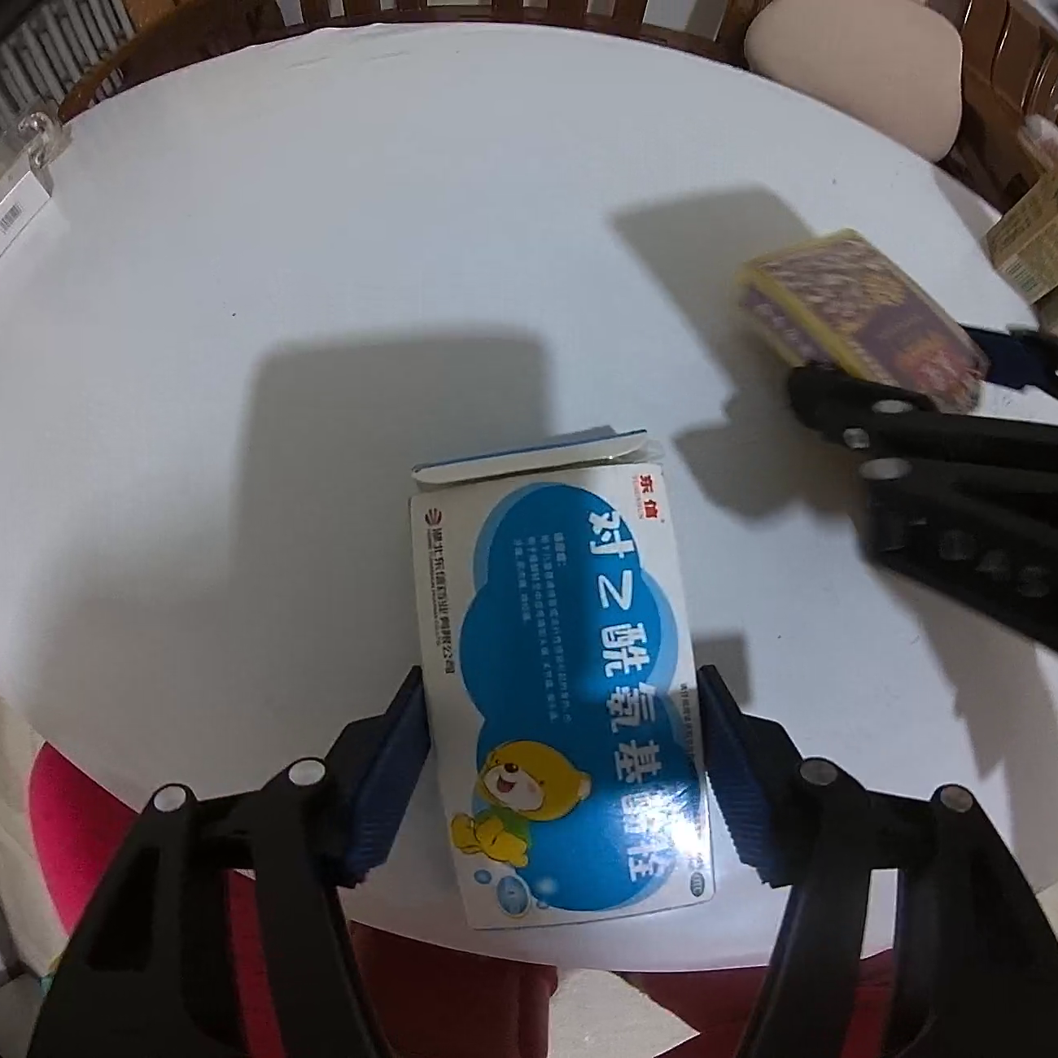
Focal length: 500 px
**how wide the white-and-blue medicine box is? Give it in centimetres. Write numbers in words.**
six centimetres

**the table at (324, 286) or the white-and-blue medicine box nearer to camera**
the white-and-blue medicine box

